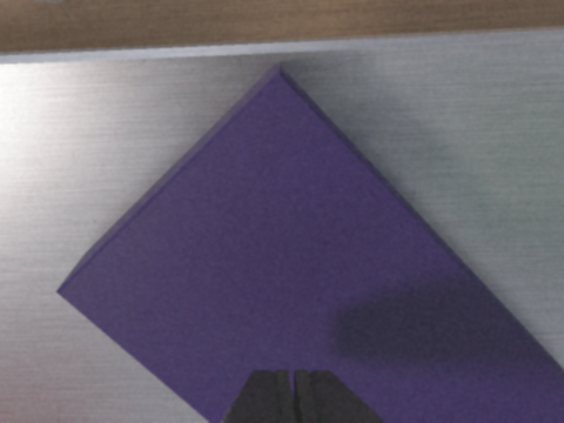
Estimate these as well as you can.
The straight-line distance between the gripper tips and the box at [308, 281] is 24mm.
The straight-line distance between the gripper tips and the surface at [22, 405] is 93mm.
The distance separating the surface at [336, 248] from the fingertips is 30mm.
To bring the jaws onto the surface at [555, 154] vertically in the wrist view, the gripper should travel 38mm up.
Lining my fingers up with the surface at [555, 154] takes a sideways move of 64mm to the right.
